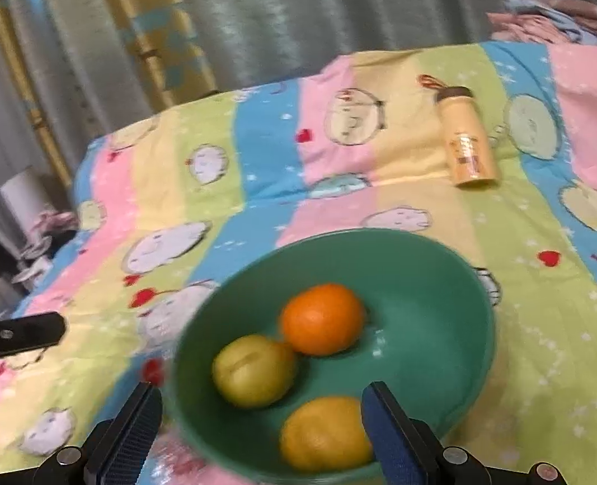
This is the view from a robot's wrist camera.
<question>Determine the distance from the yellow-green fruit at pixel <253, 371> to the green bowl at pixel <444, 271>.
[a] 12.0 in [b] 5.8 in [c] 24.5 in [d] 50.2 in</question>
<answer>b</answer>
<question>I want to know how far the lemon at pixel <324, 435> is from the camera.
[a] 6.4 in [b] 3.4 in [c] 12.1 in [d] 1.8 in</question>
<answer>a</answer>
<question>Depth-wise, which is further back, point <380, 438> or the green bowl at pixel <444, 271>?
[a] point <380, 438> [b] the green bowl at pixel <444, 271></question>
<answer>b</answer>
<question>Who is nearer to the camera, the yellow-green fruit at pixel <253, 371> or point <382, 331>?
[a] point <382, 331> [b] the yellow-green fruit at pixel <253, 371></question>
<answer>b</answer>
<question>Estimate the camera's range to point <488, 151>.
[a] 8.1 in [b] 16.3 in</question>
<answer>b</answer>
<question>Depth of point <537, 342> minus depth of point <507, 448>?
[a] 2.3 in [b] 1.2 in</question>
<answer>a</answer>
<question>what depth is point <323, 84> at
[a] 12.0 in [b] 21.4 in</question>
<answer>b</answer>
